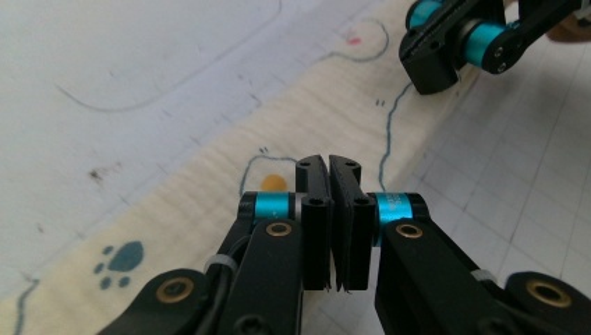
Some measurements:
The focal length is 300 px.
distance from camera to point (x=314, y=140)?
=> 0.126 metres
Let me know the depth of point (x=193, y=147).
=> 0.141 metres
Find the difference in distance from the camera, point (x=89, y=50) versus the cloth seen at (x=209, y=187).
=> 0.055 metres
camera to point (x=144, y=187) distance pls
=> 0.129 metres
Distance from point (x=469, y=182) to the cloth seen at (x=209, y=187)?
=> 0.129 metres
